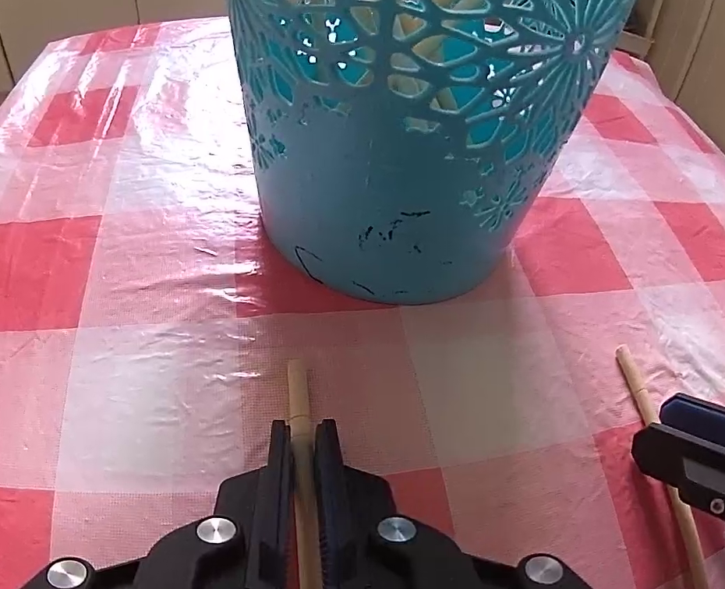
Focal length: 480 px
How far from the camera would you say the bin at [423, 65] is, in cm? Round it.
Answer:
9 cm
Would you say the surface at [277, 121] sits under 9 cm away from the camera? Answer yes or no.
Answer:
No
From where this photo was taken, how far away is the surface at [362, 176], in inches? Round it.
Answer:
5 in
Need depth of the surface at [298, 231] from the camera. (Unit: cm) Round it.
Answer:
15 cm
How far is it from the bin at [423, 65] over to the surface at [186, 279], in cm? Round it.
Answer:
11 cm
